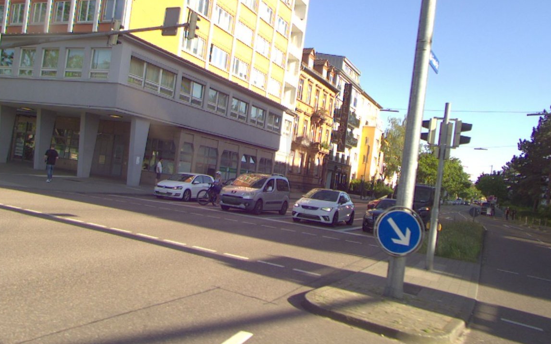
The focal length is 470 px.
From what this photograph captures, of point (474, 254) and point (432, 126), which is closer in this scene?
point (432, 126)

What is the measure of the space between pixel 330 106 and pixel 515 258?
150 feet

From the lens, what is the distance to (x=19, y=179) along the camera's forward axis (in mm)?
23086

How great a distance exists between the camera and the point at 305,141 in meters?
53.3

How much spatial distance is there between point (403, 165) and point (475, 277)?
222ft

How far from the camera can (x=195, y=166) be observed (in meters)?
33.8

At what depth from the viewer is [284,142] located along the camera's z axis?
47802 mm

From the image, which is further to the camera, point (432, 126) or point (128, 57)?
point (128, 57)

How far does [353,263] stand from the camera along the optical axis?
387 inches

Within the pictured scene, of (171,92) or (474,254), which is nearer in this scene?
(474,254)

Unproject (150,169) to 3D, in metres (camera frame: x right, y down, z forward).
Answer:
(-8.90, -0.20, 33.08)

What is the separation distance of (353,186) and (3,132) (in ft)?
163

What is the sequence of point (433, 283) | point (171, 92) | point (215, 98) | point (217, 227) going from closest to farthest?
point (433, 283) → point (217, 227) → point (171, 92) → point (215, 98)

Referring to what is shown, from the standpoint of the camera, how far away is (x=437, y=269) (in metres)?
10.7

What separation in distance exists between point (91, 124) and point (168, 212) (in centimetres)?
1683

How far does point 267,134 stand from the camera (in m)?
43.3

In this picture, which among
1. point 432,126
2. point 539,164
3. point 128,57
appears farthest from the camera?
point 539,164

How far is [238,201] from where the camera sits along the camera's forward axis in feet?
63.3

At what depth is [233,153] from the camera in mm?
38678

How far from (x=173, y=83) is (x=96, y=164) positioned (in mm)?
9312

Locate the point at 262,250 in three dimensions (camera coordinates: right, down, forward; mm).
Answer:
(-288, 1569, 9829)

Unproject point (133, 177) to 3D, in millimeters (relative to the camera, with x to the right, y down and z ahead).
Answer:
(-8487, 314, 27894)

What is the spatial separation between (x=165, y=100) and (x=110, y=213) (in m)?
17.1
